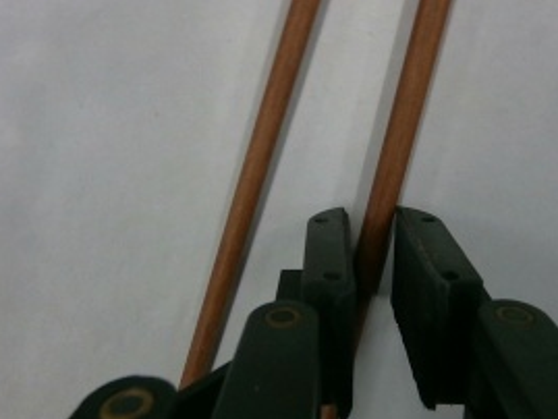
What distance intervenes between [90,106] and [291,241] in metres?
0.058

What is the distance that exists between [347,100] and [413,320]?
5.4 centimetres

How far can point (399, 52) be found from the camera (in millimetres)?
103

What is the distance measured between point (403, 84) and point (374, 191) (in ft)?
0.086

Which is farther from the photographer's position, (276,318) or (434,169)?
(434,169)

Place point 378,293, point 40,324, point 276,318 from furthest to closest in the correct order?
point 40,324, point 378,293, point 276,318

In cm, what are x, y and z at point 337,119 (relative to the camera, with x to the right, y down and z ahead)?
(1.4, -2.1, 10.6)

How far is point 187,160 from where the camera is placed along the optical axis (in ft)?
0.367

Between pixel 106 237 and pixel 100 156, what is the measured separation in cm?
2.0

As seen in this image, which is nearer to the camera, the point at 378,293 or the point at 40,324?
the point at 378,293

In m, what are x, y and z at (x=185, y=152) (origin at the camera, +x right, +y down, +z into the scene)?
(-0.022, -0.014, 0.112)

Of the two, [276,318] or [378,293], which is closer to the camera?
[276,318]

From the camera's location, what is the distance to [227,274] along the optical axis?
0.368 ft

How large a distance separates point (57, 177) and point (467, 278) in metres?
0.098

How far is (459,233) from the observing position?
10.4 centimetres

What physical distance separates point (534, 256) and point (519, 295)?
1.0 cm

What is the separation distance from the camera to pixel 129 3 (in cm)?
11.1

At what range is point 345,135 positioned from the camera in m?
0.106

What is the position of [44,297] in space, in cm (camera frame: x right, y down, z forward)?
(-5.8, 2.2, 12.0)

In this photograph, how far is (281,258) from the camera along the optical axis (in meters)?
0.111

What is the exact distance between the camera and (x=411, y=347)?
0.264 ft

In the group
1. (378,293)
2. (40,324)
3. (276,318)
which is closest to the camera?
(276,318)

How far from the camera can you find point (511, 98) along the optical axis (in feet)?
0.329
